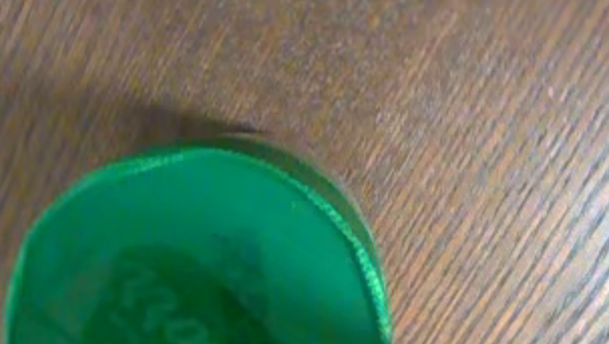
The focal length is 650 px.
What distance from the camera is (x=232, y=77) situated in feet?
0.61

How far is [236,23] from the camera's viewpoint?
18.4cm

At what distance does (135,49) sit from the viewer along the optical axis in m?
0.19

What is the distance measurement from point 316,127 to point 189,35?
0.04m

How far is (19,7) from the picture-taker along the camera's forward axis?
0.19m

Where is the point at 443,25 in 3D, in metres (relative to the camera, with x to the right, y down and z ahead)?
(0.038, -0.040, 0.182)

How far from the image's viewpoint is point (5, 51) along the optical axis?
18.8 centimetres

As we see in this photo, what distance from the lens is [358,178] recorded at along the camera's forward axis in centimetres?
18.7

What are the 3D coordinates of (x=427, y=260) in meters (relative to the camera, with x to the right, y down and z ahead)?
(0.035, 0.025, 0.188)

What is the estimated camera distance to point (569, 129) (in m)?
0.18

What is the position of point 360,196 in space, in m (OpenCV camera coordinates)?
(0.016, 0.007, 0.187)

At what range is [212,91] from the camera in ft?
0.61

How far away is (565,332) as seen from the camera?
0.617 feet

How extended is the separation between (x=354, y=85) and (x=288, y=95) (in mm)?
19

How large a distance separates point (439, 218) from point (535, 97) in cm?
4.2

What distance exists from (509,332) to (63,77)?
15.0 cm

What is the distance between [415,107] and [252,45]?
0.05 m

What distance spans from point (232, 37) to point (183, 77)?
0.058 feet
